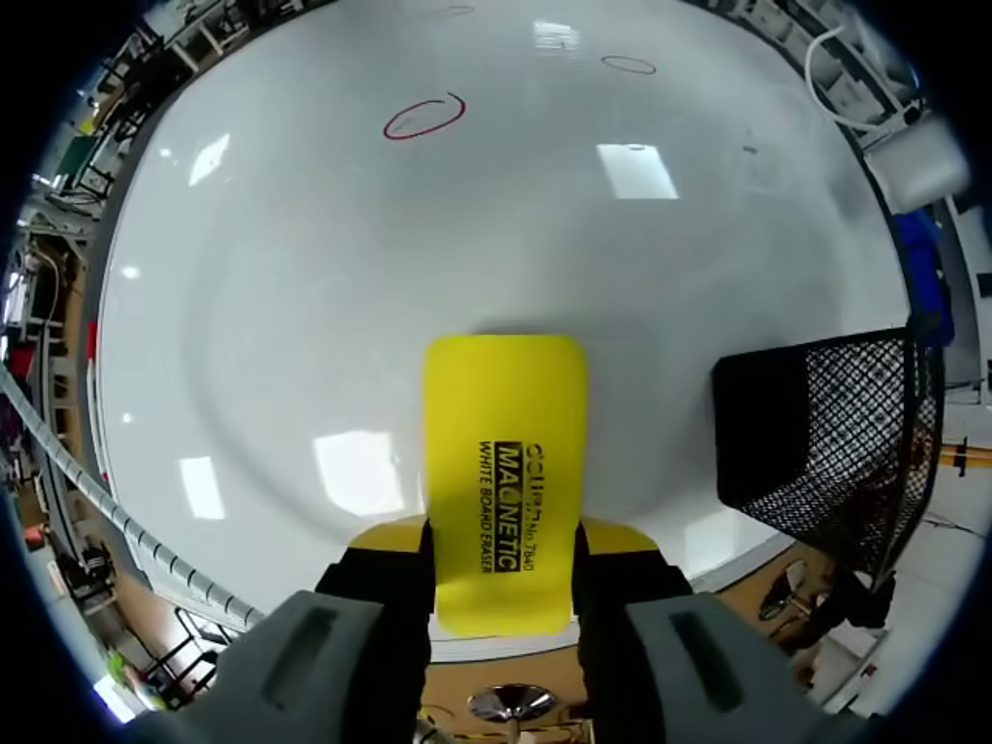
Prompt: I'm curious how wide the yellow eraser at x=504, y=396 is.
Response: ~4.5 centimeters

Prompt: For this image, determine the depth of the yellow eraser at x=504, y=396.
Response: ~9.1 centimeters

